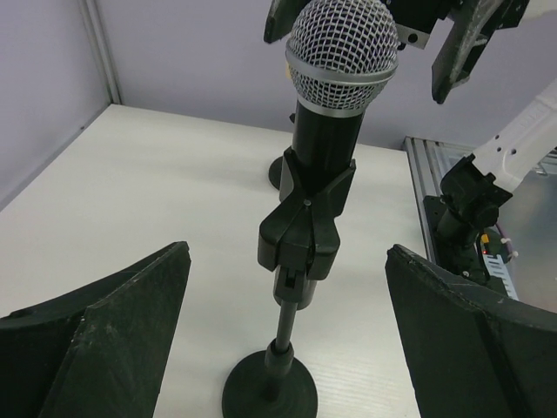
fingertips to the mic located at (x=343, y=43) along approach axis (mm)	57
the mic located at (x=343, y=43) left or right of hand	right
